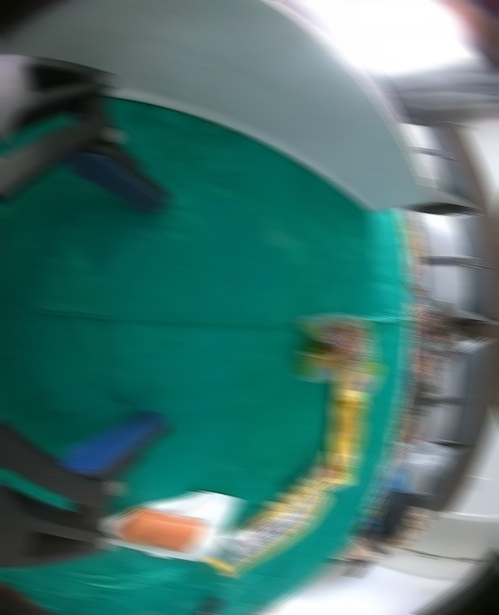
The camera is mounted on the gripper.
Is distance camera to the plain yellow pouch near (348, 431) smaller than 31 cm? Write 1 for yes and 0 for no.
1
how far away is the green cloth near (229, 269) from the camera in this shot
Approx. 13.7 cm.
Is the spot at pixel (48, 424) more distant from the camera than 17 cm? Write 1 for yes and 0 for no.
0
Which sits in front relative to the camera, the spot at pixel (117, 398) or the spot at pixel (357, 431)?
The spot at pixel (117, 398).
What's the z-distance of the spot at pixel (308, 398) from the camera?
Approx. 18.3 cm.
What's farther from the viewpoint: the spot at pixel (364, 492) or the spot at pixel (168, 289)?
The spot at pixel (364, 492).
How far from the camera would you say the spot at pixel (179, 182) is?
Approx. 11.7 cm.
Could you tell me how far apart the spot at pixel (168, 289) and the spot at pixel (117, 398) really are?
Approx. 6.0 cm.
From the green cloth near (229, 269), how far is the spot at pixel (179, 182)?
Approx. 5.9 cm.
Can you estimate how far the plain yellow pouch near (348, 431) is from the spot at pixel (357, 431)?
Approx. 1.7 cm.
